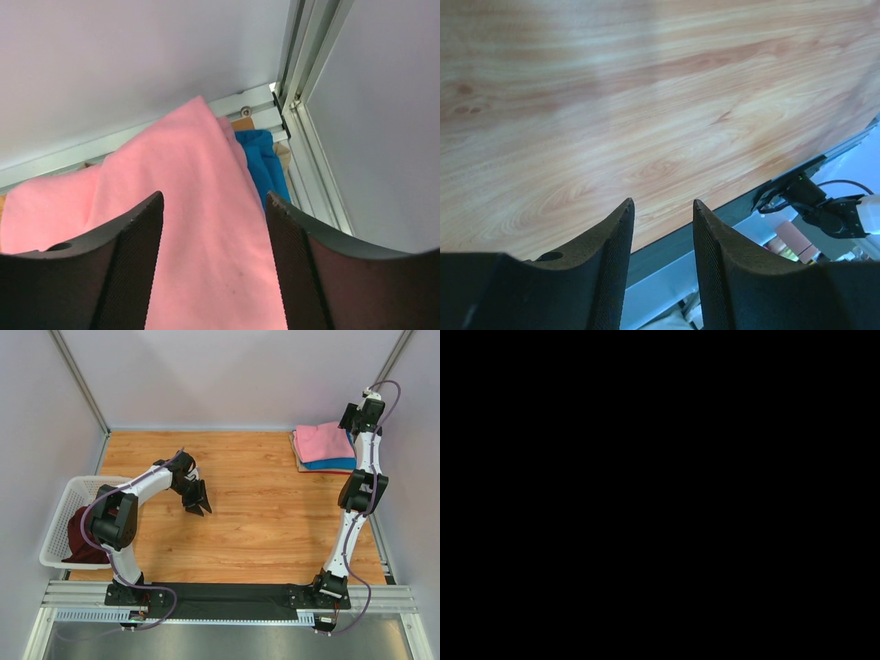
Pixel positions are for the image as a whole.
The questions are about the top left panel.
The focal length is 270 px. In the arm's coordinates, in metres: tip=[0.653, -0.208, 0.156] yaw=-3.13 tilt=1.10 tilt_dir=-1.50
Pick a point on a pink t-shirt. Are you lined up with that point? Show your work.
Pink t-shirt: pixel (199, 247)
Spot straight below the gripper: (225, 208)
Error right in the image ≈ -0.019 m
Error up in the image ≈ -0.030 m
Image right, in the arm's axes = (cos(yaw), sin(yaw)) = (cos(-3.13), sin(-3.13)) = (-1.000, -0.012)
Image up, in the arm's axes = (-sin(yaw), cos(yaw)) = (0.012, -1.000)
Move = error right × image right + error up × image up = -0.019 × (-1.000, -0.012) + (-0.030) × (0.012, -1.000) = (0.019, 0.030) m
New position = tip + move = (0.653, -0.208) + (0.019, 0.030) = (0.672, -0.178) m
Distance to move = √(0.019² + 0.030²) = 0.036 m
Lined up (within 0.02 m)? 0.036 ≥ 0.02, so no
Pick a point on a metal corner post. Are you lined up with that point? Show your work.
Metal corner post: pixel (302, 82)
Spot straight below the gripper: (225, 208)
Error right in the image ≈ 0.075 m
Error up in the image ≈ 0.125 m
Image right, in the arm's axes = (cos(yaw), sin(yaw)) = (cos(-3.13), sin(-3.13)) = (-1.000, -0.012)
Image up, in the arm's axes = (-sin(yaw), cos(yaw)) = (0.012, -1.000)
Move = error right × image right + error up × image up = 0.075 × (-1.000, -0.012) + 0.125 × (0.012, -1.000) = (-0.073, -0.126) m
New position = tip + move = (0.653, -0.208) + (-0.073, -0.126) = (0.580, -0.334) m
Distance to move = √((-0.073)² + (-0.126)²) = 0.146 m
Lined up (within 0.02 m)? 0.146 ≥ 0.02, so no
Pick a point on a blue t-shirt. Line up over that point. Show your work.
Blue t-shirt: pixel (265, 161)
Spot straight below the gripper: (225, 208)
Error right in the image ≈ 0.033 m
Error up in the image ≈ 0.039 m
Image right, in the arm's axes = (cos(yaw), sin(yaw)) = (cos(-3.13), sin(-3.13)) = (-1.000, -0.012)
Image up, in the arm's axes = (-sin(yaw), cos(yaw)) = (0.012, -1.000)
Move = error right × image right + error up × image up = 0.033 × (-1.000, -0.012) + 0.039 × (0.012, -1.000) = (-0.033, -0.039) m
New position = tip + move = (0.653, -0.208) + (-0.033, -0.039) = (0.620, -0.247) m
Distance to move = √((-0.033)² + (-0.039)²) = 0.051 m
Lined up already (within 0.02 m)? 0.051 ≥ 0.02, so no
